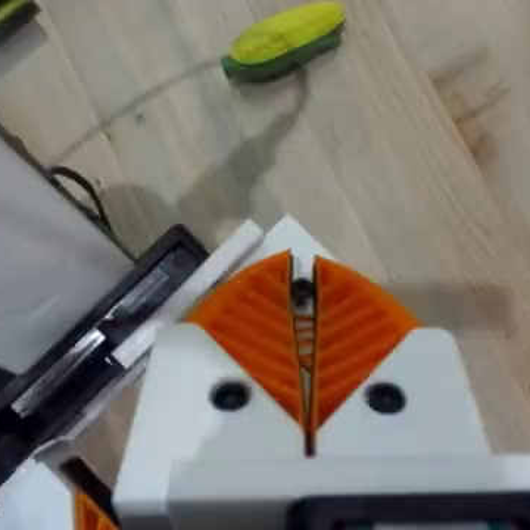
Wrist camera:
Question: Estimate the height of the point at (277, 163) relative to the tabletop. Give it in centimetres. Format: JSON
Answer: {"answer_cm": 0.0}

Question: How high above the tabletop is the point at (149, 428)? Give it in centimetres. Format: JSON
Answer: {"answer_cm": 29.5}

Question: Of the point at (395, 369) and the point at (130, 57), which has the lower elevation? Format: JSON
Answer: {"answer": "point at (130, 57)"}

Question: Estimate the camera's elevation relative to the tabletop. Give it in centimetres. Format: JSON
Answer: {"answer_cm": 38.2}

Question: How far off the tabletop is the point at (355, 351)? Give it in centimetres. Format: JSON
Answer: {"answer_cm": 27.4}

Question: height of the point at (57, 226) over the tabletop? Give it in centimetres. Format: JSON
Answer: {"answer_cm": 21.9}

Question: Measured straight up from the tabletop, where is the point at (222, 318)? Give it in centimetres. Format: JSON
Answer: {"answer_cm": 26.7}

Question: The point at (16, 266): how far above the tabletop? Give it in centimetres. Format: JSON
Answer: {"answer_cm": 22.3}

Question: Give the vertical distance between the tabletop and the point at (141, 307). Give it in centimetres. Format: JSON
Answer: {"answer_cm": 18.7}

